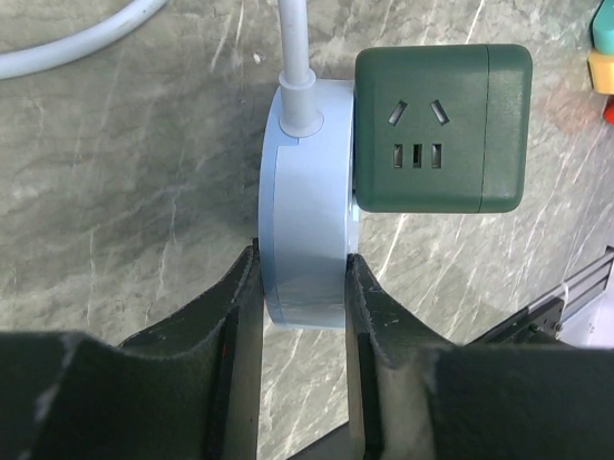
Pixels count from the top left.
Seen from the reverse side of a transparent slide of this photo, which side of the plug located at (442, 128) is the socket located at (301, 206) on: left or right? Right.
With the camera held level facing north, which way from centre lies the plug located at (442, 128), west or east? East.
